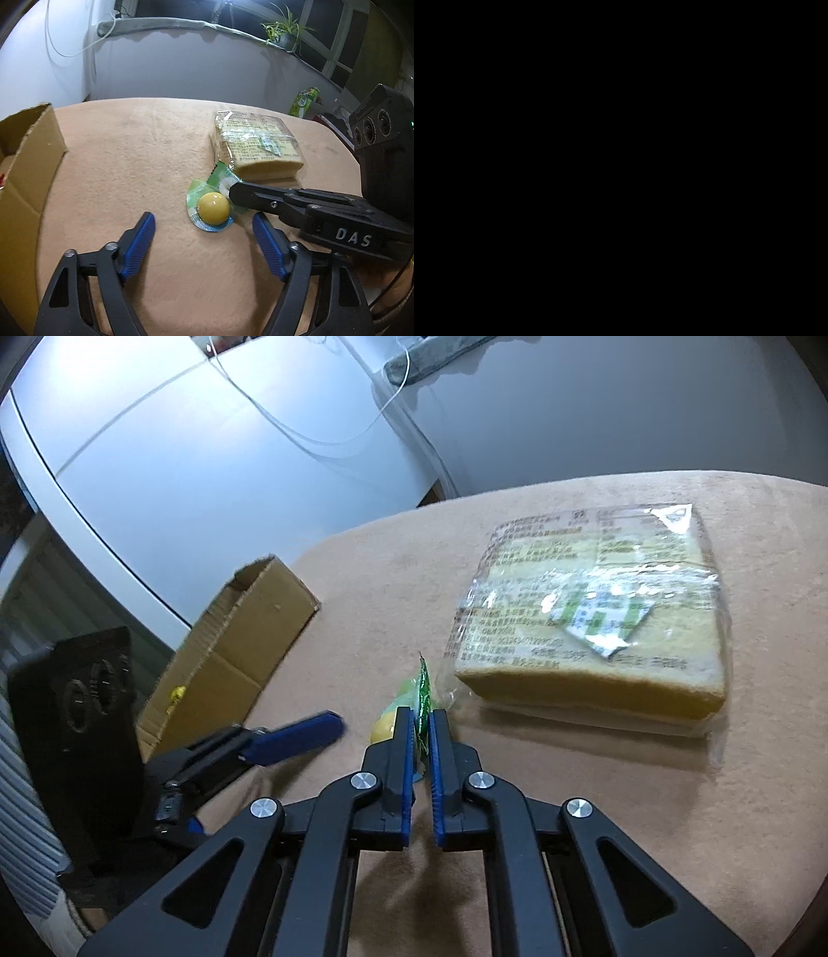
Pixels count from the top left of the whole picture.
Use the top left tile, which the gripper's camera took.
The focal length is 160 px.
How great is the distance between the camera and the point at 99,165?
14.2 cm

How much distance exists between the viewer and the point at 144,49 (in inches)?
17.86

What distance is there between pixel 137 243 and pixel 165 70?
2.205 feet

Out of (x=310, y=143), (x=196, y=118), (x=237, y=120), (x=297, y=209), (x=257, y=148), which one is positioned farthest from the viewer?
(x=310, y=143)

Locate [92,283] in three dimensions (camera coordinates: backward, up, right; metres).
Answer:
(-0.072, -0.081, -0.081)

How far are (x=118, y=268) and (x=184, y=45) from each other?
2.297 ft

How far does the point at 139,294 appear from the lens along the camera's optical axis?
7.9 centimetres

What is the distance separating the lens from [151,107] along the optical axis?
23.1cm

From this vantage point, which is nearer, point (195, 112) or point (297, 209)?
point (297, 209)

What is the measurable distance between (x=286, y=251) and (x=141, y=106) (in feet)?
0.868

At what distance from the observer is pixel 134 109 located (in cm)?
22.0

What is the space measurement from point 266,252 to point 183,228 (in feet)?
0.220

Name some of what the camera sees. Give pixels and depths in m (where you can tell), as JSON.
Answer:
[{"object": "green spider plant", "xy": [283, 28]}, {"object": "table", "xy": [129, 144], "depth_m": 0.170}, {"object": "pale grey-white wall", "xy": [181, 69], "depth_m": 0.565}, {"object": "grey padded strip", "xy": [155, 23]}, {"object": "thin white cable", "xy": [54, 49]}]

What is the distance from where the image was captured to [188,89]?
0.644 metres

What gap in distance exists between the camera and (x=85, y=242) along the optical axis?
3.58 inches

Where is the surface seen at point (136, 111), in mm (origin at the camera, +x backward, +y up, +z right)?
(-217, 94, -104)

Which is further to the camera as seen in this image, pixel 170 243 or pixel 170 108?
pixel 170 108

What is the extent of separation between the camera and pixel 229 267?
0.106 m
